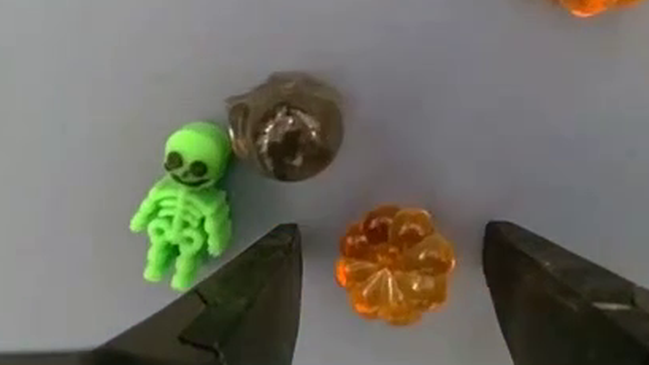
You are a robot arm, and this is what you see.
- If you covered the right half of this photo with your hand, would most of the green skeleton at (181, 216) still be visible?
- Yes.
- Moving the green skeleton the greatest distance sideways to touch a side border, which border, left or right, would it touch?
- Right.
